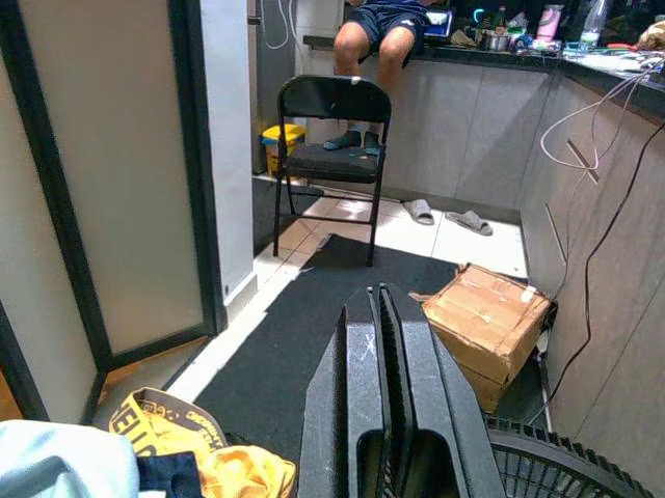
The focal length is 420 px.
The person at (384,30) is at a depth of 1.628 m.
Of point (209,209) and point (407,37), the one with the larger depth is point (407,37).
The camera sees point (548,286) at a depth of 1.223 m.
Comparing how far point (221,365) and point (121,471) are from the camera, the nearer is point (121,471).
